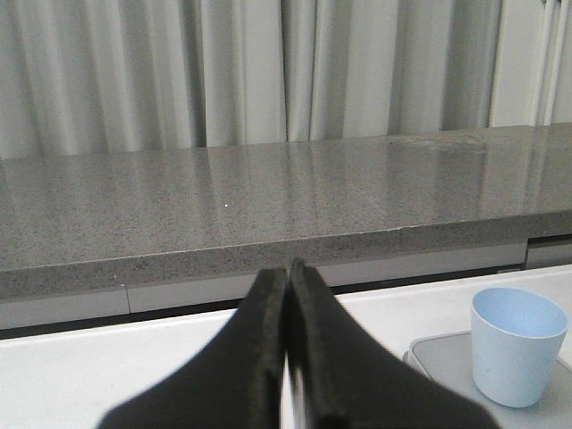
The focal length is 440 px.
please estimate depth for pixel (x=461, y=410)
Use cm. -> 6.0 cm.
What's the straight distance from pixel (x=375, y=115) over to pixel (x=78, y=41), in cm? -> 77.5 cm.
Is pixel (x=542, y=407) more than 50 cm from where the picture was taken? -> No.
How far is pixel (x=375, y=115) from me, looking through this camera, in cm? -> 122.6 cm.
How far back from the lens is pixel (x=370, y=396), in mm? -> 63 mm.
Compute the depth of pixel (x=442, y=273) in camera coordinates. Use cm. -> 66.0 cm.
